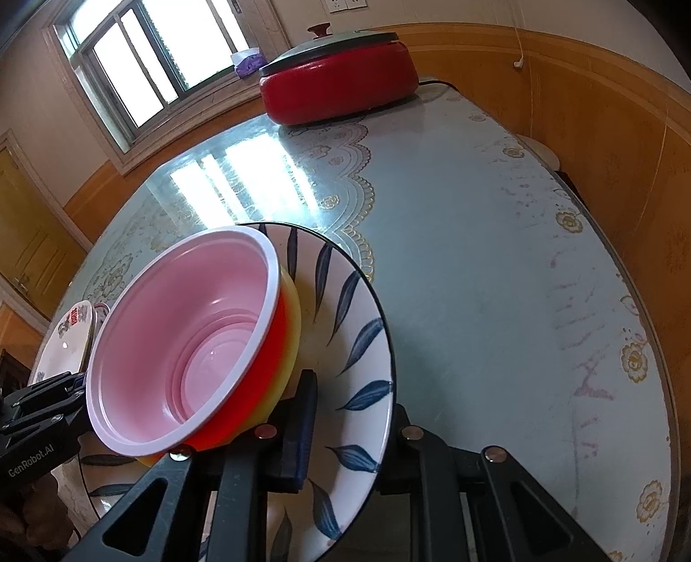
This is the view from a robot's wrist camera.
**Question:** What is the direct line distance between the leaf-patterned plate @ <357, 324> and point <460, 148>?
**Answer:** 28.1 centimeters

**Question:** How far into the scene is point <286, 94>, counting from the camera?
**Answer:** 41.6 centimeters

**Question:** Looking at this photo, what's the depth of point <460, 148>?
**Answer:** 28.0 centimeters

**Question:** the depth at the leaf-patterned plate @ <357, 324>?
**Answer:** 9.9 centimeters

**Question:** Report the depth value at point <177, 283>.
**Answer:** 13.9 centimeters

